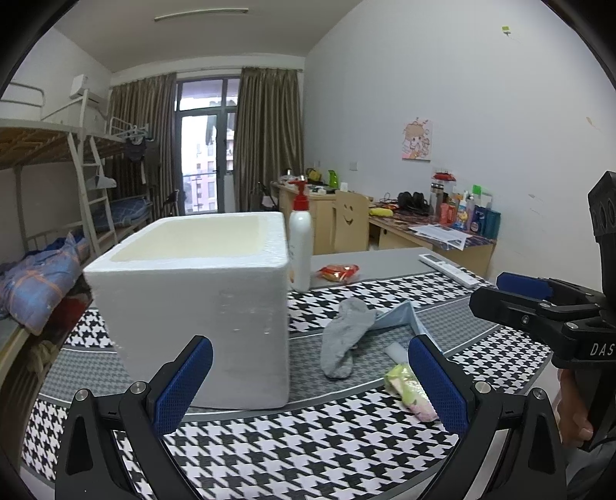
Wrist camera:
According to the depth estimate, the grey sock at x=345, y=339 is 11.4 inches from the camera.
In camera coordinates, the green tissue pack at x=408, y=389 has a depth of 8.4 inches.
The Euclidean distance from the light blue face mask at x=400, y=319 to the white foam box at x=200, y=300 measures 11.8 inches.
